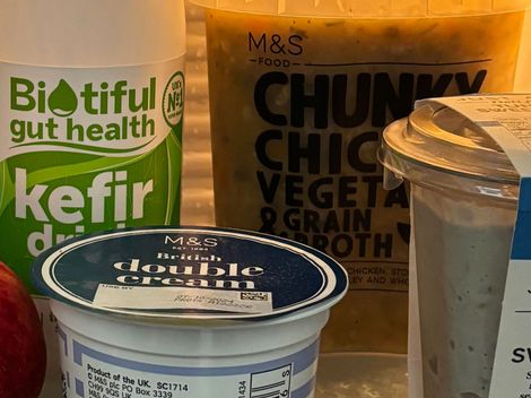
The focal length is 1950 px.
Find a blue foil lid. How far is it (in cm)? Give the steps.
Location: (189, 275)
Endpoints: (36, 269), (345, 282)
Apparent size = sqrt((345 - 36)**2 + (282 - 269)**2) = 309 px
Actual size ~ 8.9 cm
Distance = focal length * actual size / apparent size = 1950 * 8.9 / 309 = 56.2 cm
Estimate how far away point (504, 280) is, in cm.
54.7
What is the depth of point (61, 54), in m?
0.605
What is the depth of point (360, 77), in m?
0.629
